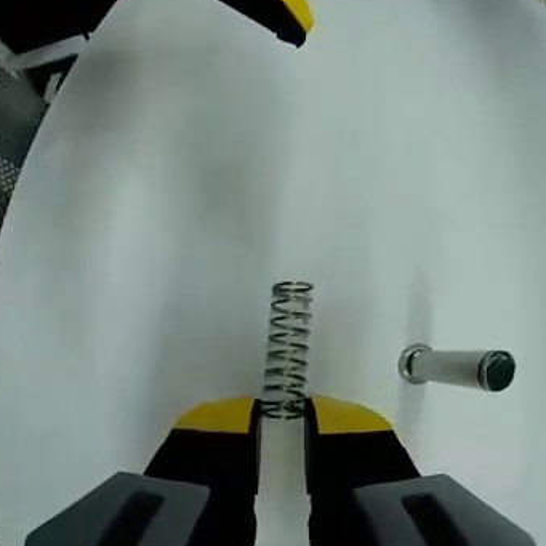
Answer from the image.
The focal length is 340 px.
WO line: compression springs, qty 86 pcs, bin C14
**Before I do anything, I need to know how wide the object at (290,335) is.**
0.6 inches

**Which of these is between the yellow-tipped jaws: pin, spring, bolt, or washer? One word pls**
Spring

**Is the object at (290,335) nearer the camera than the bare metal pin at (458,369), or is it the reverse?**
The bare metal pin

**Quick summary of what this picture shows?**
A gripper with yellow-tipped black fingers is at a coil spring, with a metal cylindrical part off to the right on a white surface.

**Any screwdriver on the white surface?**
No, none visible.

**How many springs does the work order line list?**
It lists 86 pcs.

